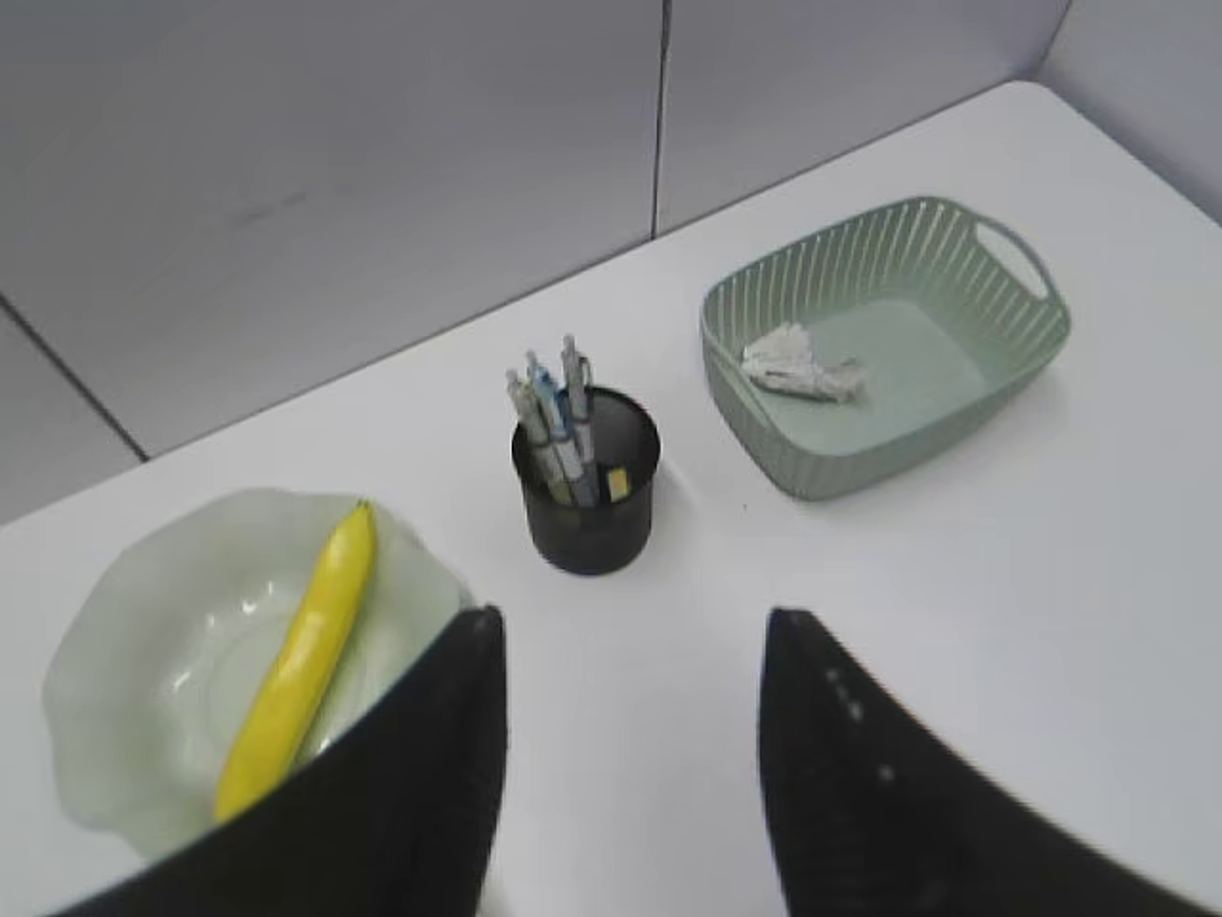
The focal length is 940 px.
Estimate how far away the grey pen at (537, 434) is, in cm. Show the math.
Actual size ≈ 8.1 cm
Opposite edges: (513, 370), (563, 502)
Apparent size = √((563 − 513)² + (502 − 370)²) = 141 px
Distance = focal length × actual size ÷ apparent size = 940 × 8.1 ÷ 141 = 54.0 cm
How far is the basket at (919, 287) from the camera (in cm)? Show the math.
Actual size ≈ 16.6 cm
Opposite edges: (828, 229), (939, 451)
Apparent size = √((939 − 828)² + (451 − 229)²) = 248 px
Distance = focal length × actual size ÷ apparent size = 940 × 16.6 ÷ 248 = 62.9 cm
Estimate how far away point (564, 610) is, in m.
0.571
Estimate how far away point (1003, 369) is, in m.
0.621
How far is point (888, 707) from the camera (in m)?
0.092
